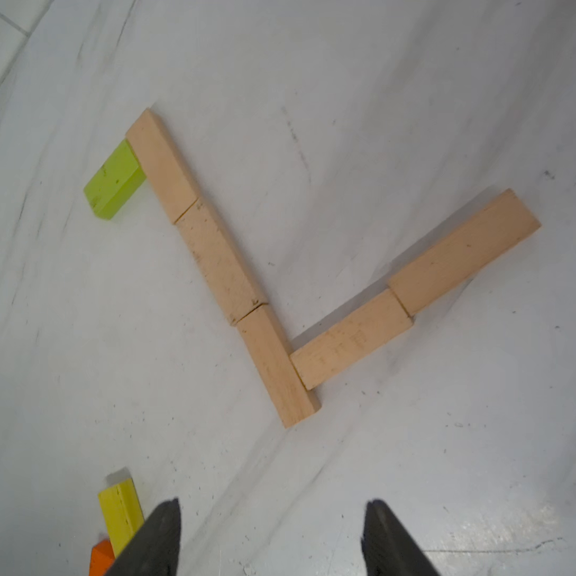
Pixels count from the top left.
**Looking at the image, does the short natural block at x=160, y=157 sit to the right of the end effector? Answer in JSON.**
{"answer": false}

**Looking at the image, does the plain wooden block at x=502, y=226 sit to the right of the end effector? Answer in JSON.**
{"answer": true}

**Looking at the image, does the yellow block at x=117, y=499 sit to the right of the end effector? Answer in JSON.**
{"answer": false}

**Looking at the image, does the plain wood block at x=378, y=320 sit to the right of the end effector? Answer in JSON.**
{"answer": true}

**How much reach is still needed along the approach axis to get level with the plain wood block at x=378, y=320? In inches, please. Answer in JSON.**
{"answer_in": 4.9}

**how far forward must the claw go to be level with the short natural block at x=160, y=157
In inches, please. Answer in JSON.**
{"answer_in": 9.3}

